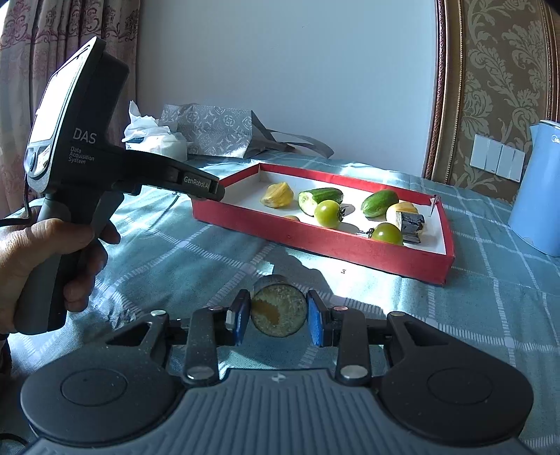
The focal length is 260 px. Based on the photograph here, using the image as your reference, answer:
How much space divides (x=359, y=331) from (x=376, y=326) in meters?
0.013

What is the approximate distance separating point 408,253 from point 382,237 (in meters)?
0.042

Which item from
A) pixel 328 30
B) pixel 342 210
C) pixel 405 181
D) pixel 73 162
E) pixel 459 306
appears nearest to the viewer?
pixel 73 162

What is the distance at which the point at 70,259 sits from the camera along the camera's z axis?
0.135m

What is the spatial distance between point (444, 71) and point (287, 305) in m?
0.693

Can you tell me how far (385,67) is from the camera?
1.959ft

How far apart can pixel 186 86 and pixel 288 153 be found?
1.986 feet

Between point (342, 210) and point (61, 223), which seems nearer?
point (61, 223)

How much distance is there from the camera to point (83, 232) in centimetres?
13.3

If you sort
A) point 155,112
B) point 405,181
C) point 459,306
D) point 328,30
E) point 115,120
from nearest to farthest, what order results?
1. point 459,306
2. point 405,181
3. point 328,30
4. point 115,120
5. point 155,112

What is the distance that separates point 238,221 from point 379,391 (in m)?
0.263

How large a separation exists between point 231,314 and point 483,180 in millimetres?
754

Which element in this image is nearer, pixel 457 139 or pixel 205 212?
pixel 205 212

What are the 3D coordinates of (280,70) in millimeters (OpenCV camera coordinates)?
(9, -530, 738)

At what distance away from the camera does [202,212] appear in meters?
0.320

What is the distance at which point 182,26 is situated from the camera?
2.576 ft

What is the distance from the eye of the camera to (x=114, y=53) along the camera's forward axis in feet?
2.546

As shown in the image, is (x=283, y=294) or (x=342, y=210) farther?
(x=342, y=210)

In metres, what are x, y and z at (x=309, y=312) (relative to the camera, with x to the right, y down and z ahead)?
(0.015, 0.037, 0.116)

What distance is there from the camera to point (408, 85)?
592 mm

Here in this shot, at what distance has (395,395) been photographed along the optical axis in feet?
0.148

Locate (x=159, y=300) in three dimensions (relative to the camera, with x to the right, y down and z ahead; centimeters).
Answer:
(-10.2, 5.8, 20.5)

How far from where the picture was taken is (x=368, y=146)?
0.729 m
